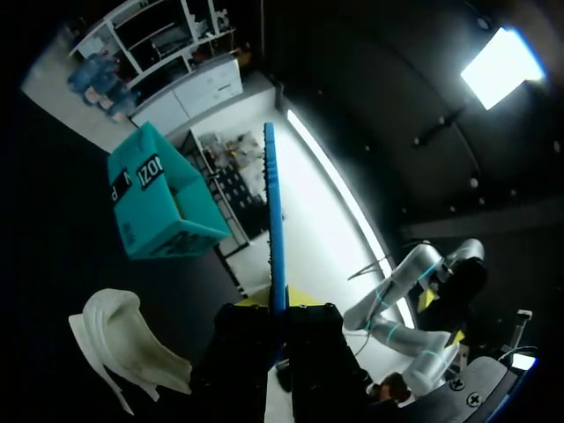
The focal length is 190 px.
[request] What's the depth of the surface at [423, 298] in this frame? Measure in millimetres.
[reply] ~218 millimetres
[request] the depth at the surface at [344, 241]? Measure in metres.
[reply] ~3.250 metres
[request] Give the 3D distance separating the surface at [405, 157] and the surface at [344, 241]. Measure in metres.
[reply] ~1.823 metres
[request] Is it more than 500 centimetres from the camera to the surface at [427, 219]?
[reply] no
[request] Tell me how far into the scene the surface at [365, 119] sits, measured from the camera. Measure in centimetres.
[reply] ~251.3 centimetres
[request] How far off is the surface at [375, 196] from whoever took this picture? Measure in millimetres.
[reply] ~3031 millimetres
